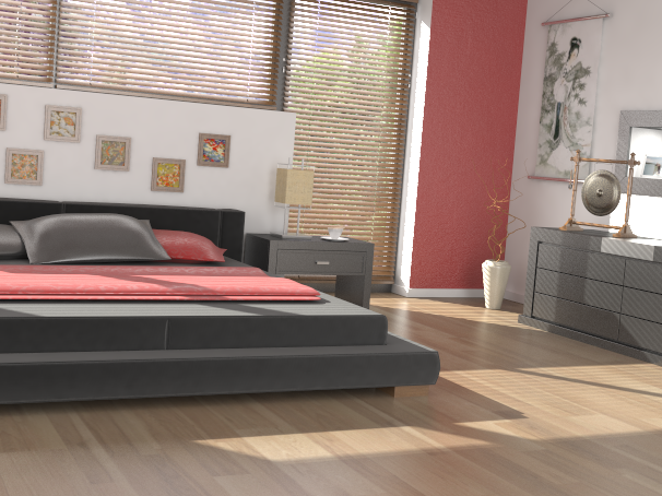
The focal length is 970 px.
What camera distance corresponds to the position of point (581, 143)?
20.9 ft

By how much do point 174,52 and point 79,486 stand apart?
3.92 metres

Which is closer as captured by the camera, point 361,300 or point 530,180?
point 361,300

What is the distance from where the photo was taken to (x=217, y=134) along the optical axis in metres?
5.96

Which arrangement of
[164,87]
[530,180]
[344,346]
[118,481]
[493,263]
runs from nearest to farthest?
[118,481], [344,346], [164,87], [493,263], [530,180]

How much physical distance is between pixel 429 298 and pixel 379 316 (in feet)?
9.47

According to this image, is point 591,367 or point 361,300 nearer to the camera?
point 591,367

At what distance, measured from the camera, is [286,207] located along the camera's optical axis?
5.99 m

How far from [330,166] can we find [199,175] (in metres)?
1.06

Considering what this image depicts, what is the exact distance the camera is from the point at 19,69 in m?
5.70

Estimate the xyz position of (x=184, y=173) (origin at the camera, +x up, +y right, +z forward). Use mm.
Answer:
(454, -890, 5896)

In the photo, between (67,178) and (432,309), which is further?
(432,309)

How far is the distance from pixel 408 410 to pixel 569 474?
0.80 metres

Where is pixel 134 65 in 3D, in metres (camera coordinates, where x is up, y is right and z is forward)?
(1.13, -1.21, 5.99)

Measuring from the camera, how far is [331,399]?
149 inches

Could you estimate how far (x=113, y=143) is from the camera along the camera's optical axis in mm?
5698

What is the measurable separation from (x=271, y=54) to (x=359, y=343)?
9.78ft

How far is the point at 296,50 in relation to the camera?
21.1ft

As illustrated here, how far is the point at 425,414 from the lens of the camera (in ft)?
12.0

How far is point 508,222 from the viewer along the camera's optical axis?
23.3 ft

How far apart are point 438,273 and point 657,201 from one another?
1.71 meters

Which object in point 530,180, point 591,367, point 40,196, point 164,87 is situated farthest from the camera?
point 530,180

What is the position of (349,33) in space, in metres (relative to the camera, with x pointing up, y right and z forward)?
(1.46, 0.12, 6.58)
